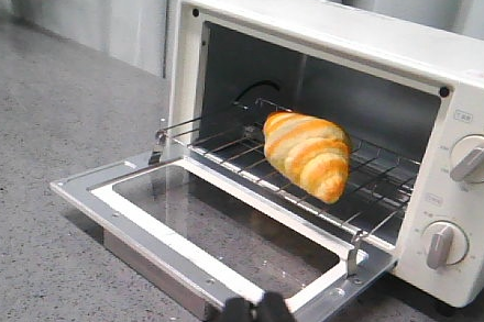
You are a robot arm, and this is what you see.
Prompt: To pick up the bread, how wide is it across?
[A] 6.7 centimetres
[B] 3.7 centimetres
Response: [A] 6.7 centimetres

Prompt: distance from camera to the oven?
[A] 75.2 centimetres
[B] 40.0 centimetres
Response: [B] 40.0 centimetres

